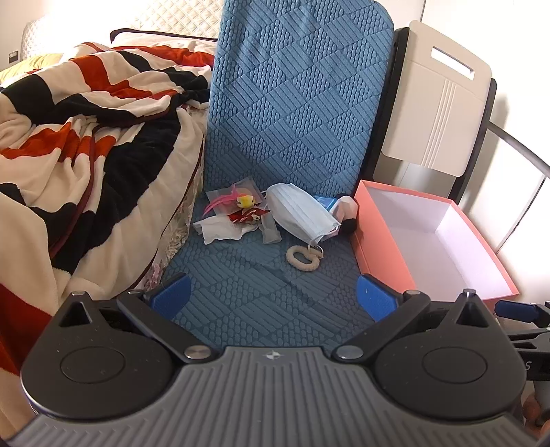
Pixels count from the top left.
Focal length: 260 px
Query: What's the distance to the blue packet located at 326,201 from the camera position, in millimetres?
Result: The camera is 511 mm from the blue packet located at 326,201.
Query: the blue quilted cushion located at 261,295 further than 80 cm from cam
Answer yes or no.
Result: No
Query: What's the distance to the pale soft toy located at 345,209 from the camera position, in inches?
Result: Approximately 20.8 in.
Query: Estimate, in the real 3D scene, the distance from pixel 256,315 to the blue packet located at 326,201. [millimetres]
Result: Best guess: 263 mm.
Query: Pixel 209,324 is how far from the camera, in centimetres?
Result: Looks like 34.6 cm.
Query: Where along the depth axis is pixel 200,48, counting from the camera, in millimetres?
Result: Maybe 788 mm.
